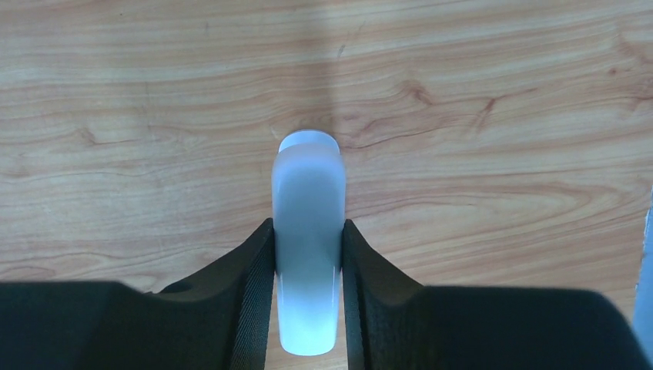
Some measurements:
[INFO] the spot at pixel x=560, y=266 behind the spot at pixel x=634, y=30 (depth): 1.4 inches
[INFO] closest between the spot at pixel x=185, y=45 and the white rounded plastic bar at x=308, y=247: the white rounded plastic bar at x=308, y=247
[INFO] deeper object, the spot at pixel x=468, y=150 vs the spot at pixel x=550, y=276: the spot at pixel x=550, y=276
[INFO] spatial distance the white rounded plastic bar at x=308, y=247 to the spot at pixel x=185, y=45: 4.2 inches
